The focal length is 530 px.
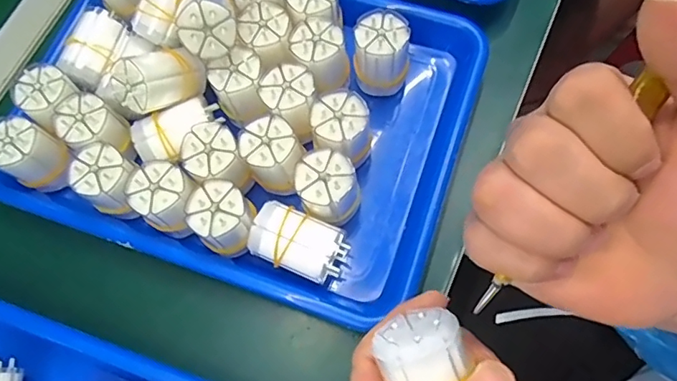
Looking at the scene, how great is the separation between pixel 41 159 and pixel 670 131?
0.377 metres

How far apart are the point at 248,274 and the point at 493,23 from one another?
27.6 centimetres

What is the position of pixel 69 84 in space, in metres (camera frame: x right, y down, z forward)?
(-0.193, -0.076, 0.378)

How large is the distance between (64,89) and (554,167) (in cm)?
34.0

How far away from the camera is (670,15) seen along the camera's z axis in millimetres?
151

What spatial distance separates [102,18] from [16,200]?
15.4cm

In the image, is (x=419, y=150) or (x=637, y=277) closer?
(x=637, y=277)

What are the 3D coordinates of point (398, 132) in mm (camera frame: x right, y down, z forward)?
(46, -44, 405)

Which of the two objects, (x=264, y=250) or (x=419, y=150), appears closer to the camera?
(x=264, y=250)

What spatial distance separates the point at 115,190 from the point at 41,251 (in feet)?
0.326

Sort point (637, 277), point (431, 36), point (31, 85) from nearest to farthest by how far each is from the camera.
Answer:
point (637, 277) < point (31, 85) < point (431, 36)

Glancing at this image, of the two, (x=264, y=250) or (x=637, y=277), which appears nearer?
(x=637, y=277)

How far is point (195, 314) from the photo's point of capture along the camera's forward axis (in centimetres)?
37.4

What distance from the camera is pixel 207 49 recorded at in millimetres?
352

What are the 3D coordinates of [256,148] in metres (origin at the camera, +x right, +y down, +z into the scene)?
(-0.054, -0.027, 0.344)

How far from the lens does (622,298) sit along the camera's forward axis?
201 millimetres

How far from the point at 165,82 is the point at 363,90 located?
0.147m

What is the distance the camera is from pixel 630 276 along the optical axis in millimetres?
198

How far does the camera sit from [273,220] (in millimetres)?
351

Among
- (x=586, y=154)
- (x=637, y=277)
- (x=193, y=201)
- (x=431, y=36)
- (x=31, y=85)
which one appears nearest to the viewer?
(x=586, y=154)

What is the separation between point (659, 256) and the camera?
0.191m

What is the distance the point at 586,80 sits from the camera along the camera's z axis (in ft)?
0.545

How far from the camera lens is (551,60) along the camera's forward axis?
124.8 centimetres
